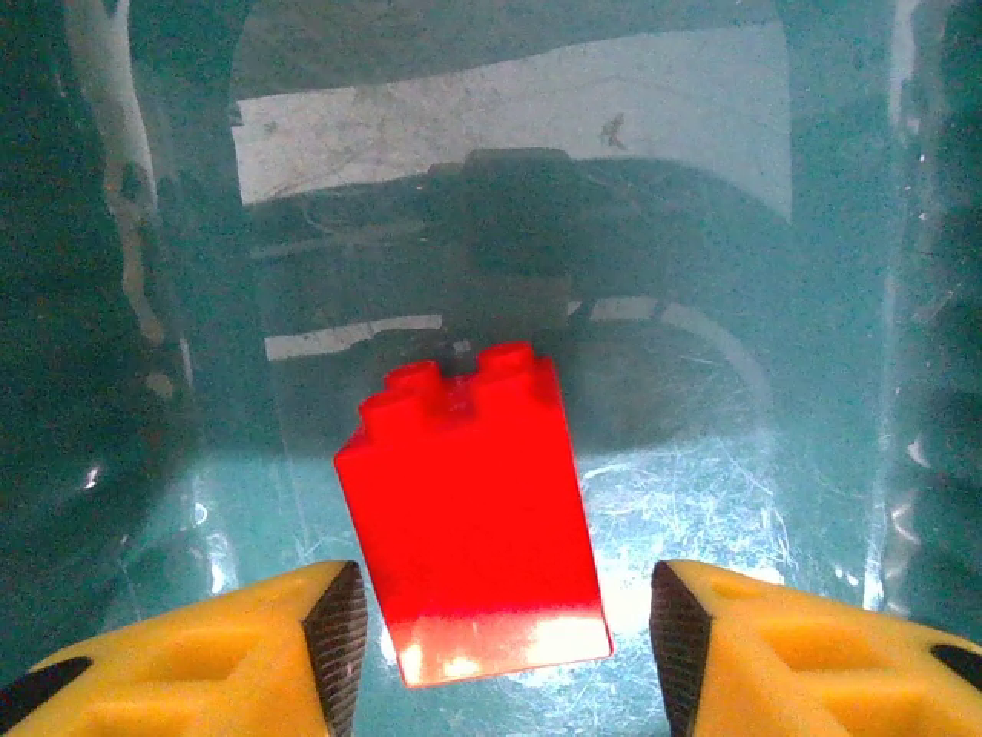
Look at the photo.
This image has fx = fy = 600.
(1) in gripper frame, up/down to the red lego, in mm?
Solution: up 25 millimetres
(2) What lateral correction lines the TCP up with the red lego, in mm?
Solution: left 7 millimetres
